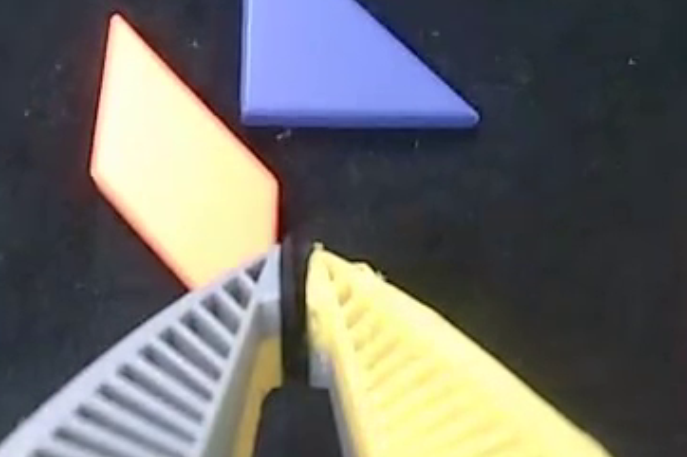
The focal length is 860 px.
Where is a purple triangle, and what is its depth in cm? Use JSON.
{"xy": [321, 52], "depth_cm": 18.3}
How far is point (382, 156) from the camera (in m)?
0.181
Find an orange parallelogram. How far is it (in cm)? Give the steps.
Location: (179, 156)
Opposite edges: (112, 206), (212, 112)
Size in pixels = sqrt((212 - 112)^2 + (206 - 112)^2) = 137 px
Physical size: about 2.7 cm
Distance = focal length * physical size / size in pixels = 860 * 2.7 / 137 = 16.9 cm
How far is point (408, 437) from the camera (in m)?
0.094
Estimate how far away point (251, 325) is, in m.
0.111
